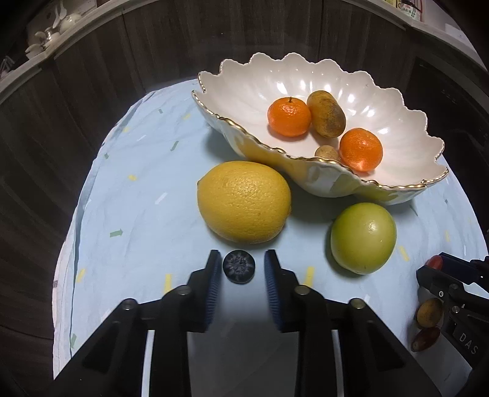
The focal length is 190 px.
<question>Looking through the back of a transparency of this image, is the small brown-green round fruit at pixel (328, 119) on the left or right of the lemon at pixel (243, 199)?</question>
<answer>Left.</answer>
<question>Which of the lemon or the small brown-green round fruit at pixel (328, 119) could a straight wire from the camera reach only using the longer length?</question>
<answer>The small brown-green round fruit.</answer>
<question>Would pushing the lemon toward the small brown-green round fruit at pixel (328, 119) send it rightward in this image?</question>
<answer>Yes.</answer>
<question>Turn the image upside down: which of the small brown-green round fruit at pixel (328, 119) or the lemon would now appear lower?</question>
<answer>The small brown-green round fruit.</answer>
